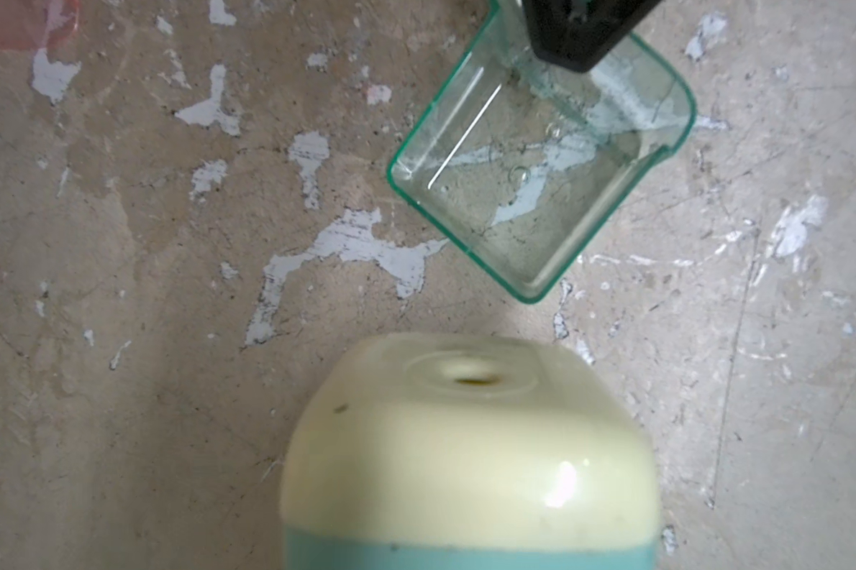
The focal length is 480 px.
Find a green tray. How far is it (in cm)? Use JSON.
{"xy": [530, 146], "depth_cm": 14.6}
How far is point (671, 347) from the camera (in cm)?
14.5
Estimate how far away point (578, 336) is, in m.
0.147
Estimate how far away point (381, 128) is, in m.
0.151
